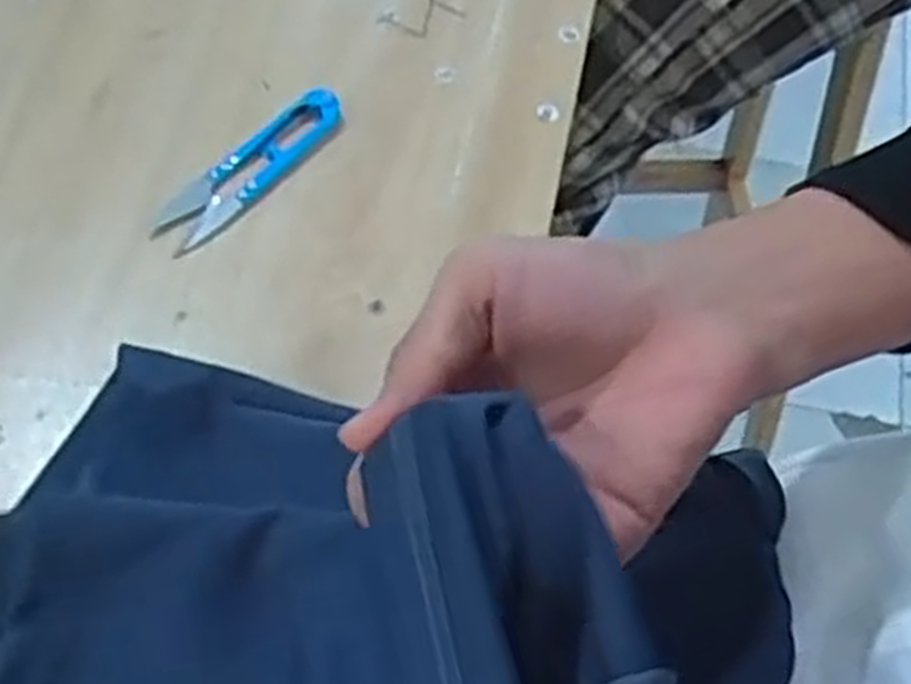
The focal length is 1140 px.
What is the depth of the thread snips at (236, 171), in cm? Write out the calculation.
Opposite edges: (152, 237), (333, 90)
True size ≈ 11.6 cm
Apparent size = √((333 - 152)² + (237 - 90)²) = 233 px
Depth = focal length × true size / apparent size = 1140 × 11.6 / 233 = 56.8 cm
